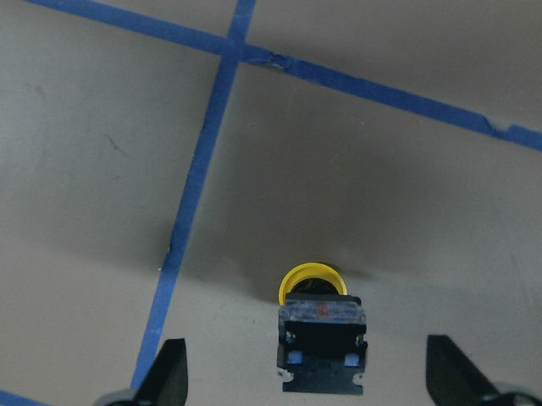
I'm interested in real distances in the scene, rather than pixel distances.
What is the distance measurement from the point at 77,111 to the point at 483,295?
0.841 ft

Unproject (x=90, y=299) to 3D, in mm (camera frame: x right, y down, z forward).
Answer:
(-109, 56, 235)

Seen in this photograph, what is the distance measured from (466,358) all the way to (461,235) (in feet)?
0.37

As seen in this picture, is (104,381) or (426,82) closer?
(426,82)

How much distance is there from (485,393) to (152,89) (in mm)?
206

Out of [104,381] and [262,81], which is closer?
[262,81]

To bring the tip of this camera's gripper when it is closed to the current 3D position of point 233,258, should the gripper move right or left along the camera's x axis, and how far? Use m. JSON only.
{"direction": "left", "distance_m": 0.036}

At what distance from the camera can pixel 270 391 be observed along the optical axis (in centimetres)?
23.7

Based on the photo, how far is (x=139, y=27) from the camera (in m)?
0.22

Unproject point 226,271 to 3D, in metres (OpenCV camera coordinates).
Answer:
(-0.027, 0.039, 0.230)

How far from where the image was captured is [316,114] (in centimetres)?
21.9

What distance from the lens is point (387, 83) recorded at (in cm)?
21.6

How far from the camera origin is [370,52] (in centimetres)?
21.5

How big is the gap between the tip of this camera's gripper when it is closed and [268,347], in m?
0.08

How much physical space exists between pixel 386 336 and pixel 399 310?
0.02m

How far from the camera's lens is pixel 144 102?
22.2cm

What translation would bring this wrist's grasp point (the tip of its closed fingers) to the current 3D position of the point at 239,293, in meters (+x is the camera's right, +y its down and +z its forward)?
(-0.033, -0.005, 0.071)

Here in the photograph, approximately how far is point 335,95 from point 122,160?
12.7 centimetres

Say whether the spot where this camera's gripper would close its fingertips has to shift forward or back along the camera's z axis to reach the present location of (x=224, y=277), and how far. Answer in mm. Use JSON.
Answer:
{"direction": "forward", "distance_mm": 70}

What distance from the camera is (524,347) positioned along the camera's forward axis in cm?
22.8

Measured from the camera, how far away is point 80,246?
232mm

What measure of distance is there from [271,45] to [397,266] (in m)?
0.14

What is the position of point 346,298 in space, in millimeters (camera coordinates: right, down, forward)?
(32, 41, 173)

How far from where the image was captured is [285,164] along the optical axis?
22.3 centimetres
